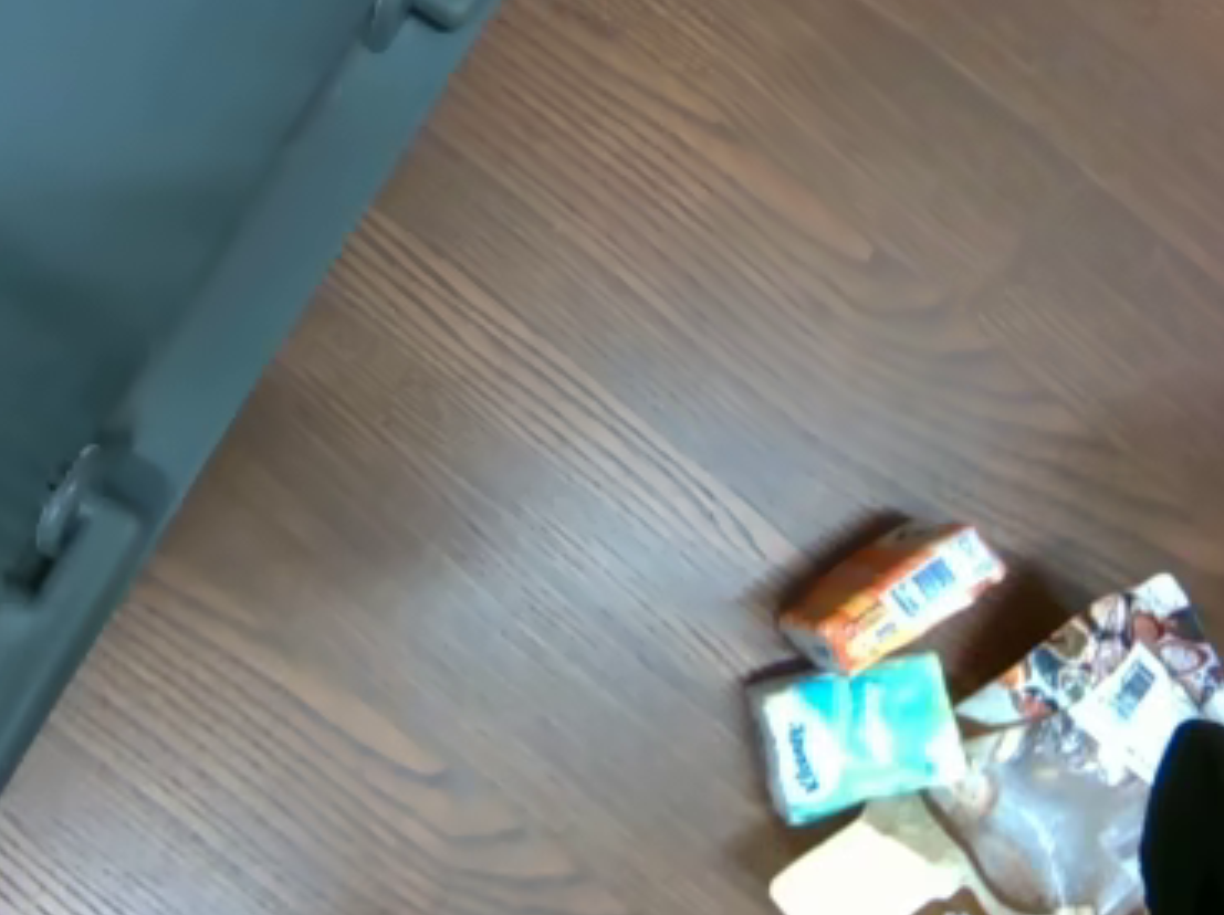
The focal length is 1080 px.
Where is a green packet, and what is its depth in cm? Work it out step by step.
Position in the image: (857, 734)
Endpoints: (769, 755), (949, 710)
Size in the image = √((949 - 769)² + (755 - 710)²) = 186 px
True size ≈ 7.5 cm
Distance = focal length · true size / size in the image = 1080 · 7.5 / 186 = 43.5 cm
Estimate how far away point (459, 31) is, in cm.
17.5
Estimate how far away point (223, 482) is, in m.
0.436
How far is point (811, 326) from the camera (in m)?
0.461
